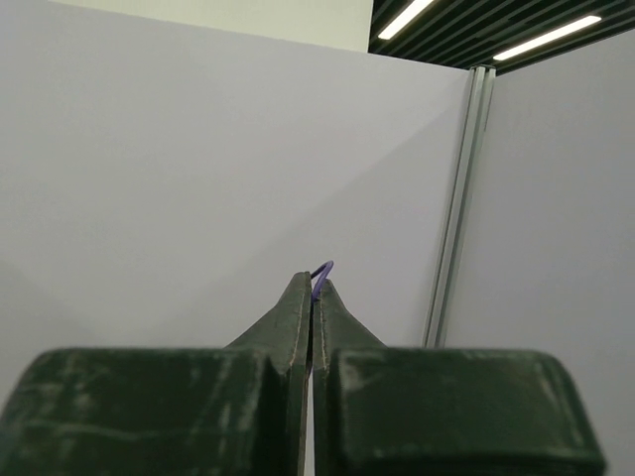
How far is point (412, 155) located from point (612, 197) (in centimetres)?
32.9

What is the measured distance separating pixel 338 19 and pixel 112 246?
57.6cm

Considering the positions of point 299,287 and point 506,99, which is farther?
point 506,99

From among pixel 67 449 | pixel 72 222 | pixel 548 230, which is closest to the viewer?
pixel 67 449

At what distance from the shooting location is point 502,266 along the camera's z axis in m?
0.59

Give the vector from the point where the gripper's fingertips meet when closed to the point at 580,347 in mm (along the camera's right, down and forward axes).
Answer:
(300, 107, 287)

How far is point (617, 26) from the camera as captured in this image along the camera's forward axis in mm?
3151

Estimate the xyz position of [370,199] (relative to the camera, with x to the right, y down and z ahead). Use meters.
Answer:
(0.092, -0.067, 0.694)

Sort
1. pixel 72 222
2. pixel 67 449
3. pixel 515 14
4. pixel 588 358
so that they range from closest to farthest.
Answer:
pixel 67 449 < pixel 588 358 < pixel 72 222 < pixel 515 14

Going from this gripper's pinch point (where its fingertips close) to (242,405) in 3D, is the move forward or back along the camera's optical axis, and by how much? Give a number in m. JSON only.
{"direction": "back", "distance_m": 0.115}

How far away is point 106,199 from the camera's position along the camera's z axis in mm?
625

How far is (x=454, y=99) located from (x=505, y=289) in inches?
13.43

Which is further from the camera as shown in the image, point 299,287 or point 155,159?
point 155,159

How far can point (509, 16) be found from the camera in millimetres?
3277

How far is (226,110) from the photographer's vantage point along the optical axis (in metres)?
0.63

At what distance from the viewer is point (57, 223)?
617 mm

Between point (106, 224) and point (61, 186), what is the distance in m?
0.09

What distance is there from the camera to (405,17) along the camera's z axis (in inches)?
140.68

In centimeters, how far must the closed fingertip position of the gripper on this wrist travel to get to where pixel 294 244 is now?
53.9

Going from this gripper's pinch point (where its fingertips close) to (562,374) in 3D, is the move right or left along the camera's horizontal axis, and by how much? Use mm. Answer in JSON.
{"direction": "right", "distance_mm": 24}

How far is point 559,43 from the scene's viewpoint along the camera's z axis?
11.747 feet

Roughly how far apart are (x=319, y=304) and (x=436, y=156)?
645 millimetres

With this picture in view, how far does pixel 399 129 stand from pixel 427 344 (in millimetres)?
405

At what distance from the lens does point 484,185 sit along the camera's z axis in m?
0.66

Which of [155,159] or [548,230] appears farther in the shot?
[155,159]

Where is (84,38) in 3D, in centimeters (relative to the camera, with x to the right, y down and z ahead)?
(-35.7, -30.4, 58.5)

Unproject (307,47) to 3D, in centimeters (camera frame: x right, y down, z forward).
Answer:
(-2.0, -31.3, 63.6)
